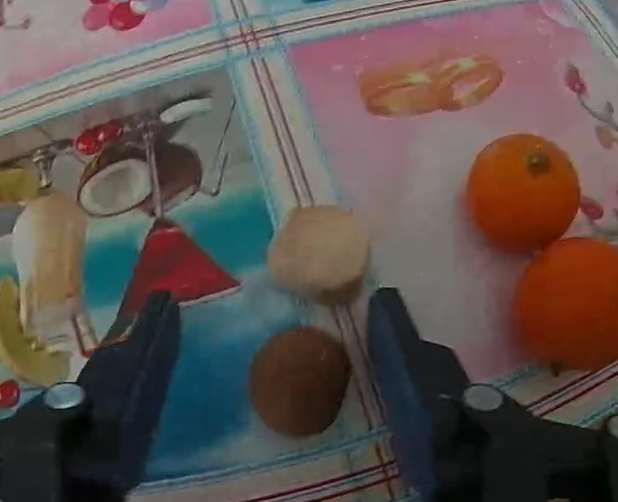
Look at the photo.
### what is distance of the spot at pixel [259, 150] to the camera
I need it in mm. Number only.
152

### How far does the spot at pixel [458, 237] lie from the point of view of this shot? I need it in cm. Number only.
13.8

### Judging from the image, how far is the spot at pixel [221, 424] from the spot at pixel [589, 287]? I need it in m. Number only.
0.093

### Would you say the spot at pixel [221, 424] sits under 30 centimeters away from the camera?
Yep.

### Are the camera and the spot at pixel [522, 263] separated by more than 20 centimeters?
Nope.

